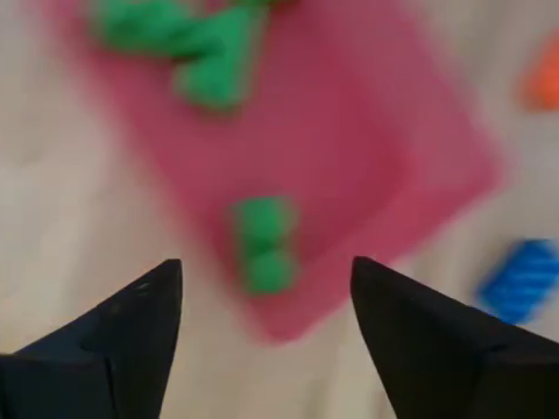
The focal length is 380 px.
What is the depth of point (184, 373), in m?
0.258
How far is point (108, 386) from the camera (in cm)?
6.0
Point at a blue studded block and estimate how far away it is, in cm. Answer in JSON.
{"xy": [531, 272], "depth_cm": 29.3}
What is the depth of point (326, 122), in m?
0.274
